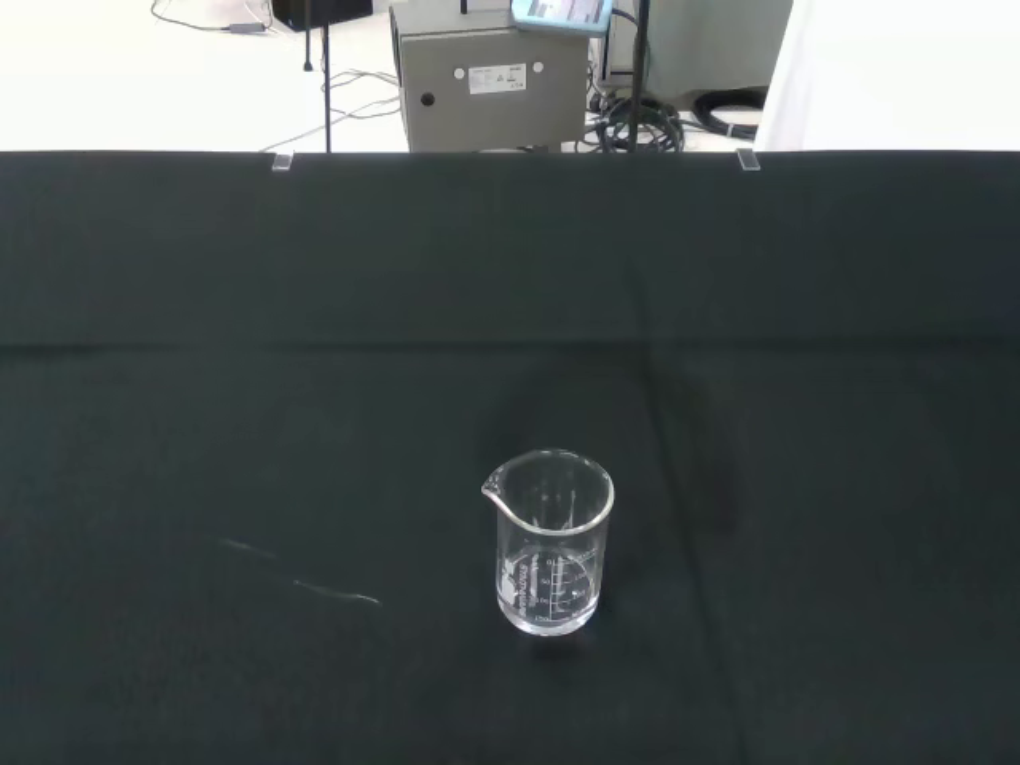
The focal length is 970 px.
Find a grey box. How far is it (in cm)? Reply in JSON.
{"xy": [496, 72], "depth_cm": 196.4}
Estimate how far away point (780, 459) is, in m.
0.714
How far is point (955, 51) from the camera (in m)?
1.465
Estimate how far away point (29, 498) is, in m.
0.671
